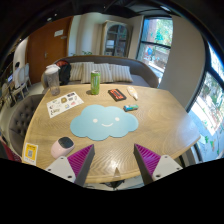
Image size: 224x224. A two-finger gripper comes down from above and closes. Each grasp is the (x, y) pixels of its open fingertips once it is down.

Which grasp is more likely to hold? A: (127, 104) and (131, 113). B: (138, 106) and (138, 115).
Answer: A

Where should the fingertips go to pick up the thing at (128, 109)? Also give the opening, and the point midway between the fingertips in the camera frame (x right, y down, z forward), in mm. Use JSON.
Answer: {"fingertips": [[129, 104], [135, 112]], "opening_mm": 71, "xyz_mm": [118, -20, 492]}

